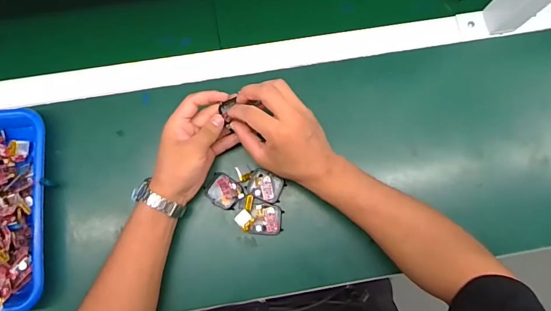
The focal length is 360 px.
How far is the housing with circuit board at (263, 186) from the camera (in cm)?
47.8
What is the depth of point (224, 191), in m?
0.47
